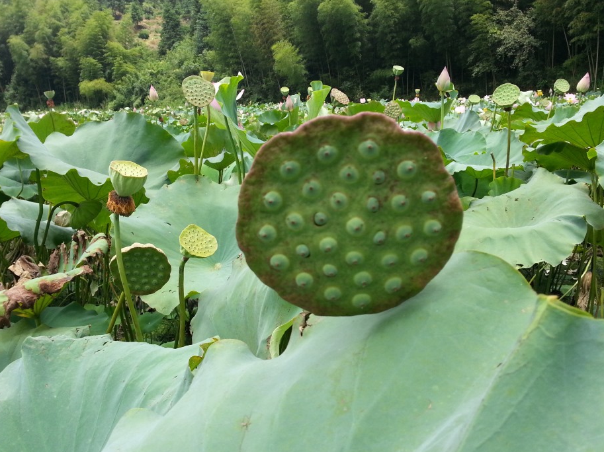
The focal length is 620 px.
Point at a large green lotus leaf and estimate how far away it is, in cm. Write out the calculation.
Pixel: (101, 150)
Edges: (21, 150), (184, 152)
Size in pixels = √((184 − 21)² + (152 − 150)²) = 163 px
Actual size ≈ 45.3 cm
Depth = focal length × actual size / size in pixels = 620 × 45.3 / 163 = 172.3 cm
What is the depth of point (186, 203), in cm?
144.4
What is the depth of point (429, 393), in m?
0.535
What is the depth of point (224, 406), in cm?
58.9
